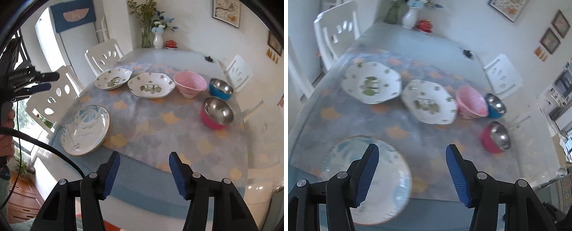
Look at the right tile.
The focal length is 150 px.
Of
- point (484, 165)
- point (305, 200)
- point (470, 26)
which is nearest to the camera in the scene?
point (305, 200)

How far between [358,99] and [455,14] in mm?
905

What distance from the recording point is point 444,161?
388 mm

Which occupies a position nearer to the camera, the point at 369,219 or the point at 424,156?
the point at 369,219

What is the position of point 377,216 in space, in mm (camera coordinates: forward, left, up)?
(215, 92, -194)

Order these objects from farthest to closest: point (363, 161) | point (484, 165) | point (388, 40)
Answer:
point (388, 40) > point (484, 165) > point (363, 161)

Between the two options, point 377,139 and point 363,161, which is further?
point 377,139

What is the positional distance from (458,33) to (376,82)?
832 mm

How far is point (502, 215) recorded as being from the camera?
350 mm

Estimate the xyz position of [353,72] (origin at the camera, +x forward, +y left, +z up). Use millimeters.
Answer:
(427, 257, 147)

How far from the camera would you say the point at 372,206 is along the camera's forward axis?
0.232m

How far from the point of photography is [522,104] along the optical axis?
5.051 ft

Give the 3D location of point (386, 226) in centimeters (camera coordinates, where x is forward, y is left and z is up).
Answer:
(23.1, 8.2, -23.7)

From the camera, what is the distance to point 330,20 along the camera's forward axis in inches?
15.59

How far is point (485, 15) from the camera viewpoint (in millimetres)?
830

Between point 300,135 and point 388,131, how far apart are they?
9.27 inches

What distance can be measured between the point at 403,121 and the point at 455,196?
9.93 inches

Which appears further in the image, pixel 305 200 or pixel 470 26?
pixel 470 26

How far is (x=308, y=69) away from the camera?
905 mm

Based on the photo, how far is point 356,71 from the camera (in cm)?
43.5

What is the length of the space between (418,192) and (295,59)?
0.538m

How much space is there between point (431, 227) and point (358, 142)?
0.262 m

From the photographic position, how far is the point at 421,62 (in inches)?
25.01
